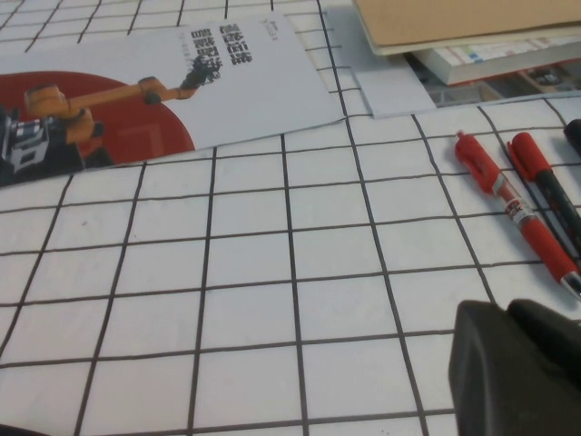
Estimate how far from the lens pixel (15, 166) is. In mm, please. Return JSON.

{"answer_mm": 386}

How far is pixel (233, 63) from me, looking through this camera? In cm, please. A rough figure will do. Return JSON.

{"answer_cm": 48}

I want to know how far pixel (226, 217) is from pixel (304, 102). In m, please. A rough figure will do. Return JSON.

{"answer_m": 0.14}

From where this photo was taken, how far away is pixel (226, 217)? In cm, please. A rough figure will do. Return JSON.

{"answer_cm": 33}

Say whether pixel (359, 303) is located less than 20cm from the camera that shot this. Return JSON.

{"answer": false}

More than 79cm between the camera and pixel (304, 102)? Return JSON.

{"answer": false}

